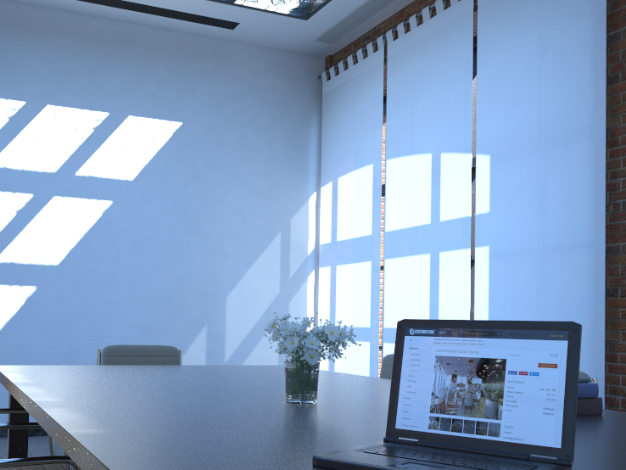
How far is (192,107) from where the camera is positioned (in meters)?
7.67

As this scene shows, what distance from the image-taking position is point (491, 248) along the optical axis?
5.61m

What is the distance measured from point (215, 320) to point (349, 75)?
2816 millimetres

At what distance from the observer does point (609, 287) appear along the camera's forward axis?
4.73 m

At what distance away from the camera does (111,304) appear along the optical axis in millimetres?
7078

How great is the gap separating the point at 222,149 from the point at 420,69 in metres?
2.23

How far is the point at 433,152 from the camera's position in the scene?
634cm

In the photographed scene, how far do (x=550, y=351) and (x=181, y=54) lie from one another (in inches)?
267

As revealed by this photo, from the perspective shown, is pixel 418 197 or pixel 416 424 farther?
pixel 418 197

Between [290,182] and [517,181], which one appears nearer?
[517,181]

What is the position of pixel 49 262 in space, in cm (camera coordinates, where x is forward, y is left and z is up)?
(686, 245, -25)

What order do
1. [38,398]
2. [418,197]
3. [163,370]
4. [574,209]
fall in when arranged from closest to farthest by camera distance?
[38,398] < [163,370] < [574,209] < [418,197]

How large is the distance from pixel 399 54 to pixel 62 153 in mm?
3238

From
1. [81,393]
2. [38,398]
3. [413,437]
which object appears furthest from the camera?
[81,393]

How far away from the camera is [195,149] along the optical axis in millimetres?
7630

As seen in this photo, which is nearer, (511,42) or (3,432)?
(511,42)

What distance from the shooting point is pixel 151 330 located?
23.7 feet

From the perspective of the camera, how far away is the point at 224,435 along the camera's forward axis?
172cm

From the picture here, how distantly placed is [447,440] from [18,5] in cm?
673

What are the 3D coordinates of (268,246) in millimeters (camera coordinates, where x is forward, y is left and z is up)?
(7891, 469, -121)

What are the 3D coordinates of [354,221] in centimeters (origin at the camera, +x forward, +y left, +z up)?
(743, -40, 13)

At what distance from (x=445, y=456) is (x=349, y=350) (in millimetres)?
5937

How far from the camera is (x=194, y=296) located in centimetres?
747
